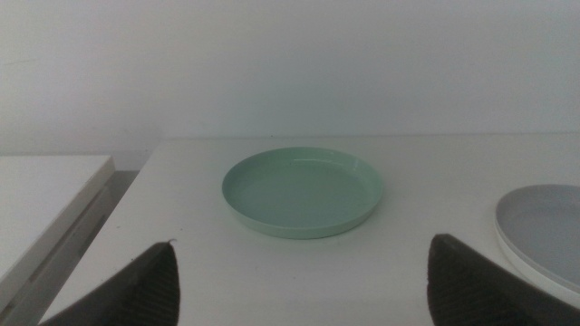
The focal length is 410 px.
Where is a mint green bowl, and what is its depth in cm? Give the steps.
Pixel: (302, 191)
Edges: (223, 193), (381, 193)
Span in pixels = 381 - 223 = 158 px
True span ~ 17.9 cm
Depth = focal length * true span / span in pixels = 410 * 17.9 / 158 = 46.4 cm
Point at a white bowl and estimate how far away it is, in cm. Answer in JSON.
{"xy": [531, 265], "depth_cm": 34.1}
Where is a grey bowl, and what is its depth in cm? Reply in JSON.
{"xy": [548, 217], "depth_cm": 42.7}
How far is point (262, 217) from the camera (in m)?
0.436
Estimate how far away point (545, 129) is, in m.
0.632
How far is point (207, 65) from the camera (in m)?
0.584
